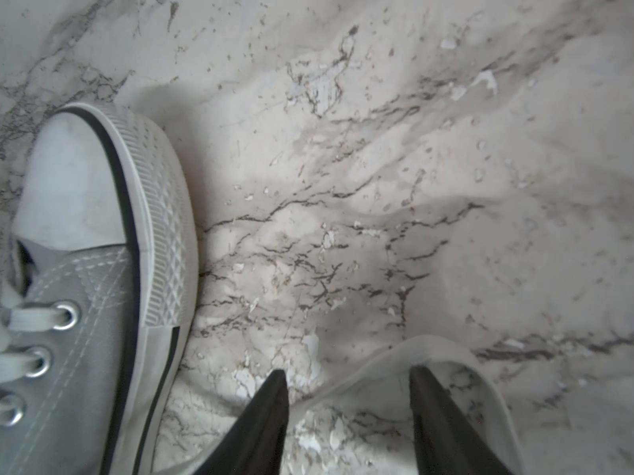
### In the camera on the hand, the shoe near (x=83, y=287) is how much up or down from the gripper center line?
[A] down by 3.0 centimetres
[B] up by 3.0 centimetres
[B] up by 3.0 centimetres

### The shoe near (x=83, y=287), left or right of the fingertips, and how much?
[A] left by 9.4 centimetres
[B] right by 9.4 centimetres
[A] left by 9.4 centimetres

